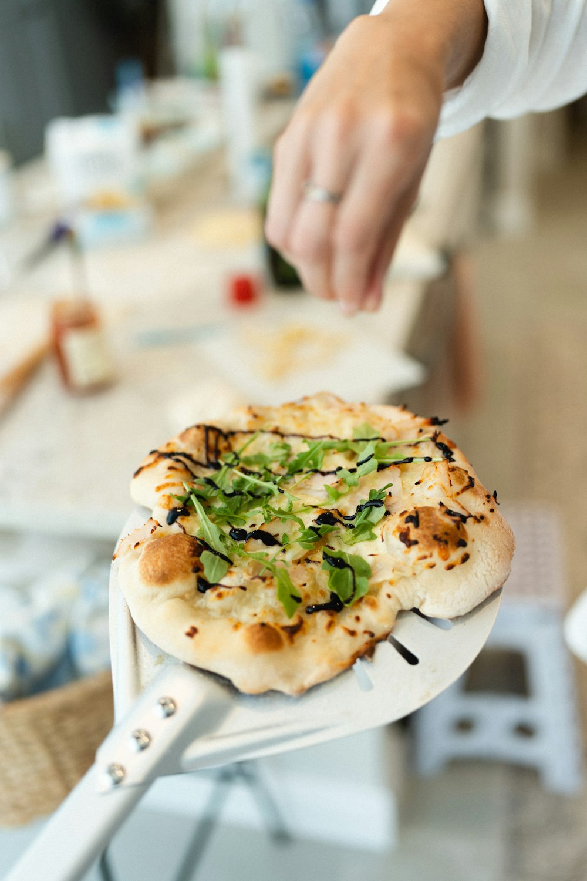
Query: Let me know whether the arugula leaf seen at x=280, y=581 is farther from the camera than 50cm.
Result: Yes
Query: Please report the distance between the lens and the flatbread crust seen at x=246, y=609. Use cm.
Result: 70.1cm
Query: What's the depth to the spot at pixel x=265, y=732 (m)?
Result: 0.637m
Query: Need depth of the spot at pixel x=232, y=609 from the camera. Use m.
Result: 0.703m
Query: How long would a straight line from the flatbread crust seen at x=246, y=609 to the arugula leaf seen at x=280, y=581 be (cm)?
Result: 2.9cm
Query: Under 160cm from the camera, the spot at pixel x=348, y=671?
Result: Yes
